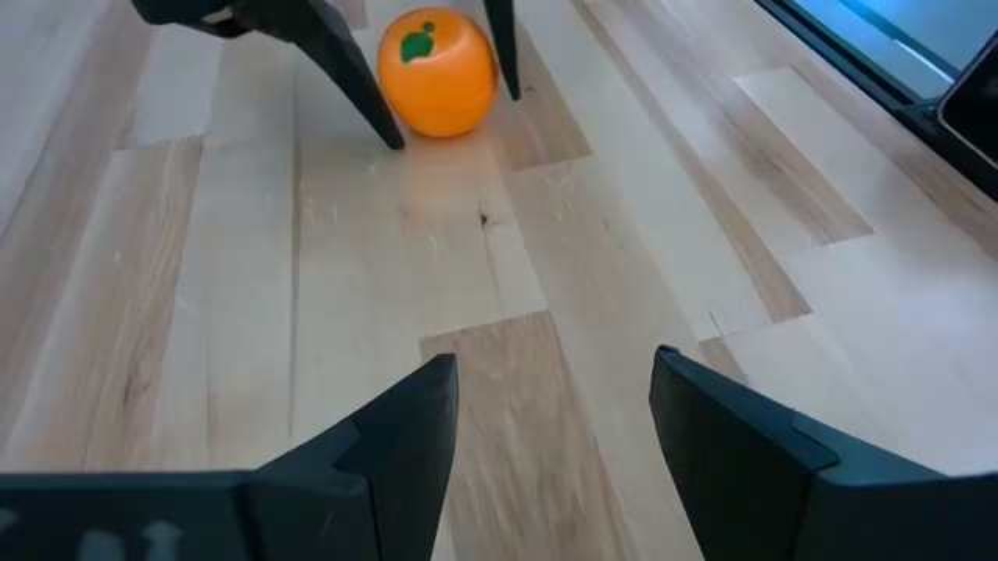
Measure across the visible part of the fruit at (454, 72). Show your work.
Real size ≈ 5.1 cm
Endpoints: (378, 72), (496, 72)
Size in the image = 496 − 378 = 118 px
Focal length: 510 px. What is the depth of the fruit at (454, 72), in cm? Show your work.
Depth = focal length × real size ÷ size in the image = 510 × 5.1 ÷ 118 = 22.0 cm
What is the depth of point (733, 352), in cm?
17.1
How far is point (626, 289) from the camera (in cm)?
18.8
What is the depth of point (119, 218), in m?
0.222
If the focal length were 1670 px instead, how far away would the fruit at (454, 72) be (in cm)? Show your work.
Depth = focal length × real size ÷ size in the image = 1670 × 5.1 ÷ 118 = 72.2 cm
